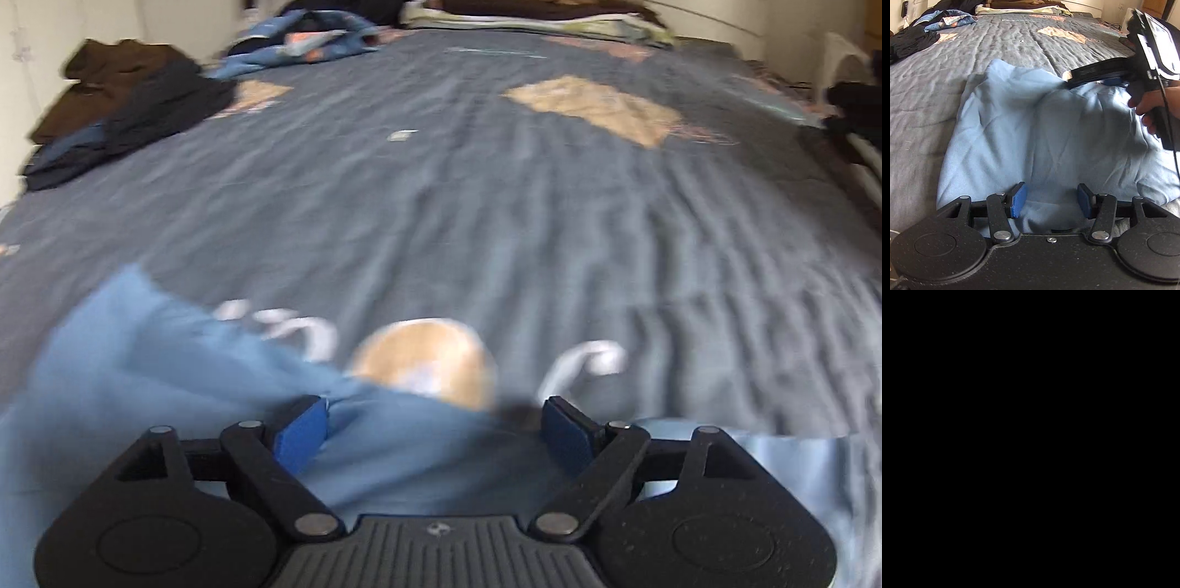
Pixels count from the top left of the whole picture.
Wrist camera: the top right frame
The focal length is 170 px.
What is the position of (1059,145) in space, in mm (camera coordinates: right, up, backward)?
(25, -1, -169)

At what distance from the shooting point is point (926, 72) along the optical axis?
10.57 inches

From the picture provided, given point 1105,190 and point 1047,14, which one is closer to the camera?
point 1105,190

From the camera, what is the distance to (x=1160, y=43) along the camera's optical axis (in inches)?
4.40

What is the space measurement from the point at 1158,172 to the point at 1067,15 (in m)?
1.335

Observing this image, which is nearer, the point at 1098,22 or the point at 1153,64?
the point at 1153,64

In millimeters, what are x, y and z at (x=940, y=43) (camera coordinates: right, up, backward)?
(-321, 329, -406)

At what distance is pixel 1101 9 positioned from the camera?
47.09 inches

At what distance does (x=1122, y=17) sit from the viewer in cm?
124.7

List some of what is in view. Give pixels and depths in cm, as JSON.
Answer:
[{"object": "grey-blue bedspread", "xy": [913, 100], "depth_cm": 21.0}, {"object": "light blue garment", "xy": [1025, 134], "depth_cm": 17.5}]

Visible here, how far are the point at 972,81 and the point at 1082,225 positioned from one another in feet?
0.815

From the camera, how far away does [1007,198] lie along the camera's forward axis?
4.19 inches

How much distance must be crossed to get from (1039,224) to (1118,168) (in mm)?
100

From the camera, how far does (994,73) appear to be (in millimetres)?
221

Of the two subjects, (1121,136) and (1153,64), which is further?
(1121,136)

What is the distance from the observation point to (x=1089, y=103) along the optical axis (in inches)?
8.33

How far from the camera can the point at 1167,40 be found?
114 mm

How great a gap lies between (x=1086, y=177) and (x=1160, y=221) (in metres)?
0.097
